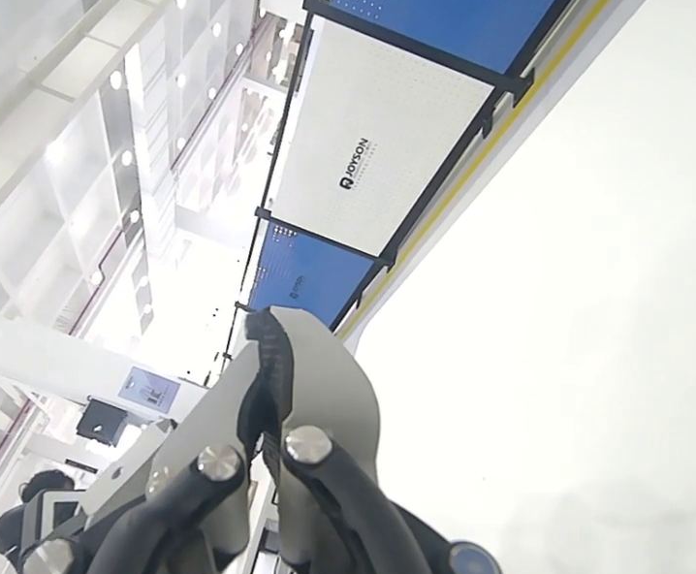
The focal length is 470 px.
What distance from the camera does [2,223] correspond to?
5939mm

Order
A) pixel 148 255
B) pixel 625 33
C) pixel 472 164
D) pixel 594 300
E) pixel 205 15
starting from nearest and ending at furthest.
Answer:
pixel 594 300, pixel 625 33, pixel 472 164, pixel 148 255, pixel 205 15

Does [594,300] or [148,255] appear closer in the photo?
[594,300]

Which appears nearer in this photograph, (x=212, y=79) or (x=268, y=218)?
(x=268, y=218)

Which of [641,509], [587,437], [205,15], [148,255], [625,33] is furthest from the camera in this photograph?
[205,15]

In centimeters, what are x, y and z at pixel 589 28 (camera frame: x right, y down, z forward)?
(86.2, -92.8, 195.1)

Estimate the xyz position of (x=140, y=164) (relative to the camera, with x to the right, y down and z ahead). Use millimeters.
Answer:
(-3965, -2331, 8148)

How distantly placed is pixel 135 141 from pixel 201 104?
6.337 ft

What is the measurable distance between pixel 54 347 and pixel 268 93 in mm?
7039

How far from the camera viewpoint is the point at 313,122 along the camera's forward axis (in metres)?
2.66

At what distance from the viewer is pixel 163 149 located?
8562mm

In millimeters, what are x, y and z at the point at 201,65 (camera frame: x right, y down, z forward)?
(-3093, -4550, 9361)

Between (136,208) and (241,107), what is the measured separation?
3.13 meters

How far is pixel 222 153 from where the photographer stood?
30.313 feet

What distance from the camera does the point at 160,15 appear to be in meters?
7.83

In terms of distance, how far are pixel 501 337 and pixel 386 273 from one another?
3079 millimetres

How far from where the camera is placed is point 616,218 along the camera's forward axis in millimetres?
276

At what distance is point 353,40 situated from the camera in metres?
2.32

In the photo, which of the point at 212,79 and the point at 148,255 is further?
the point at 212,79

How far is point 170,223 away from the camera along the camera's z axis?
864.6 centimetres

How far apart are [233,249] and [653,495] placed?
901.4 centimetres

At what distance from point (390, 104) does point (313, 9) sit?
587 mm

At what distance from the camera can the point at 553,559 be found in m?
0.20
